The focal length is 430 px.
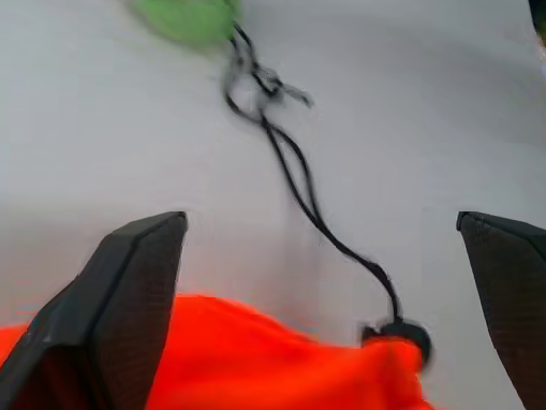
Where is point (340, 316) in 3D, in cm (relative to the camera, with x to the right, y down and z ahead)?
(2.3, 3.8, 14.6)

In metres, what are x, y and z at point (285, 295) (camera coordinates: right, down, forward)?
(0.004, 0.031, 0.147)

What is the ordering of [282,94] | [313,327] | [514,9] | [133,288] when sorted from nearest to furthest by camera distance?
1. [133,288]
2. [313,327]
3. [282,94]
4. [514,9]

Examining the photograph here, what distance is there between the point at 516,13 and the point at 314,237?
0.28m

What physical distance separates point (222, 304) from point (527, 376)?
0.280 ft

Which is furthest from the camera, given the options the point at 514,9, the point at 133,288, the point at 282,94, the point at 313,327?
the point at 514,9

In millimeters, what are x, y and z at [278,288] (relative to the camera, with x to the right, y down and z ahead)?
(2, 29, 148)

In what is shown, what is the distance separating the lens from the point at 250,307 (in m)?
0.14

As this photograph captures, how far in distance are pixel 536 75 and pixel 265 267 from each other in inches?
9.78

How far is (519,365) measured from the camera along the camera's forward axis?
0.08m

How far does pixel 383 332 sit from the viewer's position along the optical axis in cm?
13.8

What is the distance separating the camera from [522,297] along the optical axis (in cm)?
7.6

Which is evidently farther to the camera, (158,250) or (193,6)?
(193,6)

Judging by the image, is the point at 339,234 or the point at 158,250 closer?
the point at 158,250

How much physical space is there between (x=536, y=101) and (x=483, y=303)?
0.23m

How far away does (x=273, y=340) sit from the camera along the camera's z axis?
12.9cm

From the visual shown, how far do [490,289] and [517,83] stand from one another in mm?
231

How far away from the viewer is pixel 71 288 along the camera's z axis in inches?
2.64

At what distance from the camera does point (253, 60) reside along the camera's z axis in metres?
0.21

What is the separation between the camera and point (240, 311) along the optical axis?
0.14m

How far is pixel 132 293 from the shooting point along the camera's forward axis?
72 millimetres

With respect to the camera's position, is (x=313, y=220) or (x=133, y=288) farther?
(x=313, y=220)

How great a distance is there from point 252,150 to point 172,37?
7.4cm
